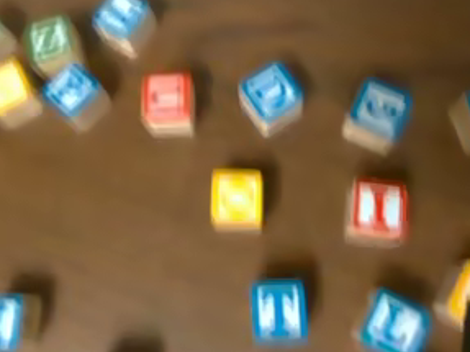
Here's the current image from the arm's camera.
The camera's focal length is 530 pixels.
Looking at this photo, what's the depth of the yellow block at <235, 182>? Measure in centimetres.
Approx. 32.2 cm
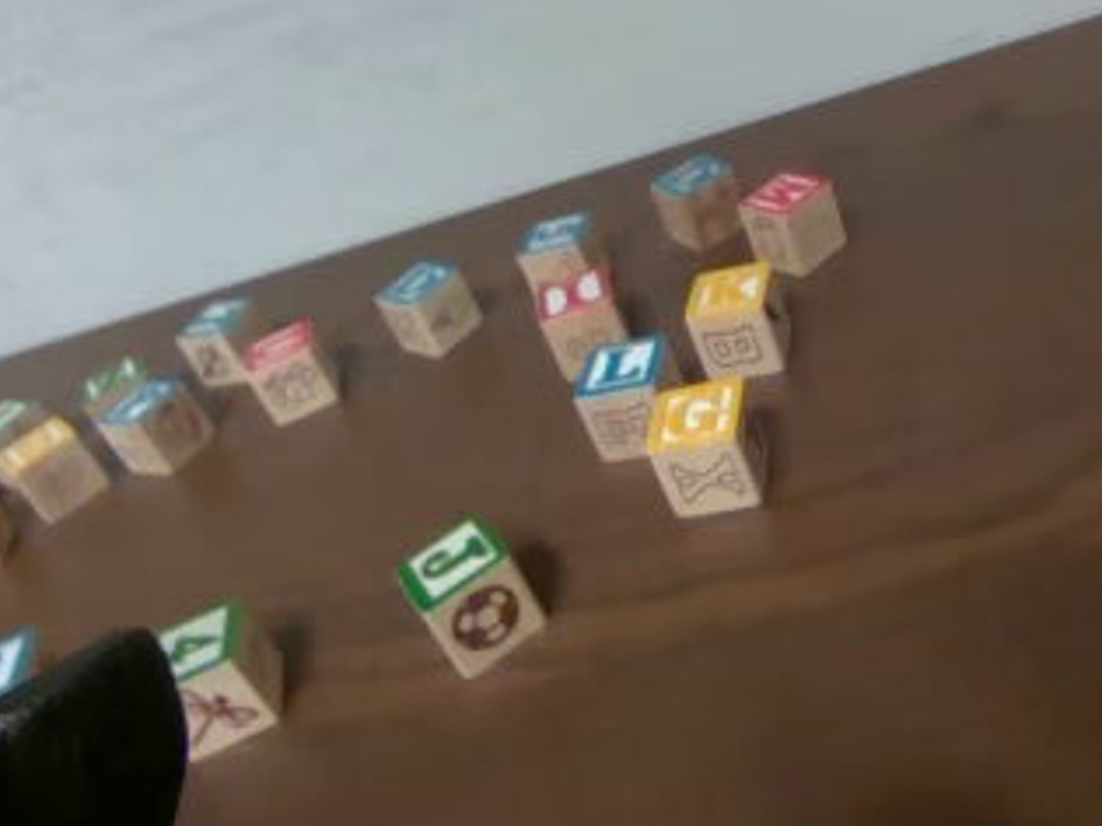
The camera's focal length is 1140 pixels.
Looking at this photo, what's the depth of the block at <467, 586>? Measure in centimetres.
Approx. 32.7 cm
